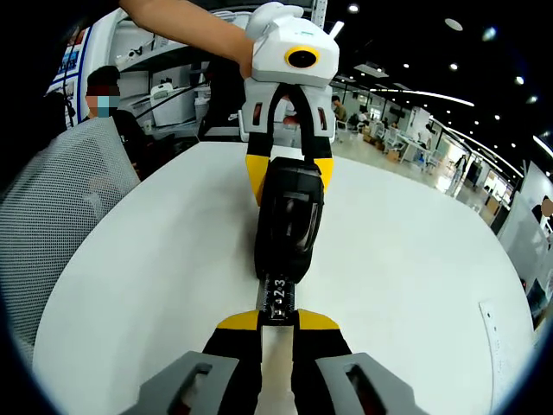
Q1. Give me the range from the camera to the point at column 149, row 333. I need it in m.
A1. I'd estimate 0.093m.

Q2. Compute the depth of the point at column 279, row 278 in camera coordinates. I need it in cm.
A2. I'd estimate 13.7cm.

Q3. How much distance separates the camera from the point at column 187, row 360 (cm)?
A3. Approximately 4.7cm.

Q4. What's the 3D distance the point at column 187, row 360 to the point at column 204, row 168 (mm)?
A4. Around 330mm.

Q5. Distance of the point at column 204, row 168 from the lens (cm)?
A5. Roughly 31.9cm.

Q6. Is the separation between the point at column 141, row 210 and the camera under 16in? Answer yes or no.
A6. yes

